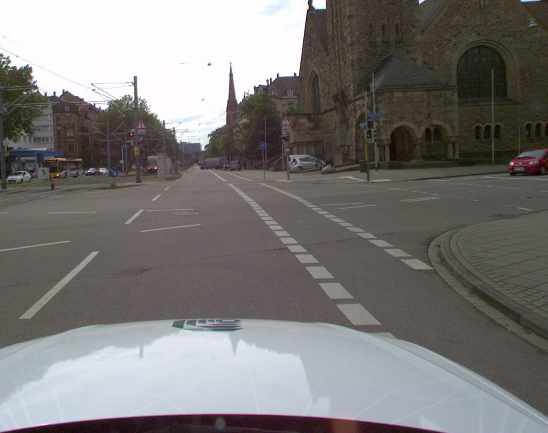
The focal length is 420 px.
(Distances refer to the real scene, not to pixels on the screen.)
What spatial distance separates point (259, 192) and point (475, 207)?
28.9ft

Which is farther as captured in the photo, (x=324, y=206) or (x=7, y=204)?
(x=7, y=204)

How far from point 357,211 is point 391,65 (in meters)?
31.1

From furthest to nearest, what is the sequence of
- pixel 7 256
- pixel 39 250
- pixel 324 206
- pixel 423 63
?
1. pixel 423 63
2. pixel 324 206
3. pixel 39 250
4. pixel 7 256

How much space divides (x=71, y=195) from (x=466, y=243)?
56.9 ft

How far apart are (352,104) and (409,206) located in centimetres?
3153

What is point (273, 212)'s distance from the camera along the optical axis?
11728 mm

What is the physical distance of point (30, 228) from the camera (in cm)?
910

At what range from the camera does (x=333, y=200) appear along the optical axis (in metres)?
14.7

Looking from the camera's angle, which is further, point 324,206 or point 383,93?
point 383,93

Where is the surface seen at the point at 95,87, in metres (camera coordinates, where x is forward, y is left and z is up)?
(26.96, 12.54, 8.82)

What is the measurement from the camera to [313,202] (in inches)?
547

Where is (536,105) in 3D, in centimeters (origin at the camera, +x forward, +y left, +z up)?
(4718, -2624, 1149)

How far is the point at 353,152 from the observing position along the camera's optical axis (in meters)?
43.4

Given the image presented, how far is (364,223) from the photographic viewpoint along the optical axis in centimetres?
1010

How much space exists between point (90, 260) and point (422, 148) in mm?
41907

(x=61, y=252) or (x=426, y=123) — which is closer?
(x=61, y=252)

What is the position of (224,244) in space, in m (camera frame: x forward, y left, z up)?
(7.46, 0.91, -0.48)

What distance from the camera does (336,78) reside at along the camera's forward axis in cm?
4624

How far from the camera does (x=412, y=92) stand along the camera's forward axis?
122 ft

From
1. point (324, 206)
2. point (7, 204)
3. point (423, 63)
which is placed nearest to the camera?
point (324, 206)

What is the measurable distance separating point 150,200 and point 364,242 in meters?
10.4

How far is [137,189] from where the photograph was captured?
23.0 metres
